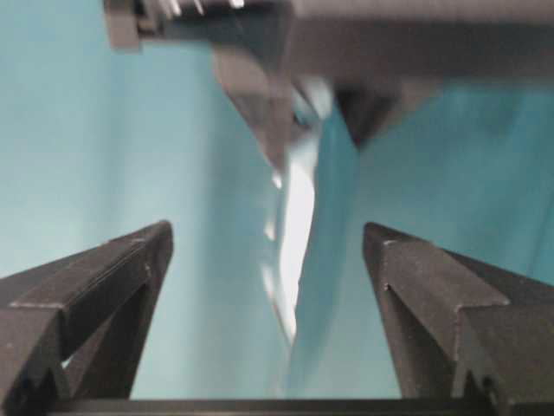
what is distance of the surface at (193, 318) to the camera
1: 27 inches
2: 14 inches
3: 7 inches
2
camera to the surface at (55, 29) distance pls
1: 27 inches
2: 44 inches
3: 17 inches
4: 11 inches
4
Judging from the image, how far is the surface at (193, 318) from the surface at (55, 29)?
1: 7 inches
2: 12 inches
1
please estimate depth for the surface at (151, 148)
1: 27 inches
2: 40 inches
3: 18 inches
4: 12 inches
4
Quick check: how far is the surface at (191, 179) from the surface at (151, 148)? Round it.
1 inch
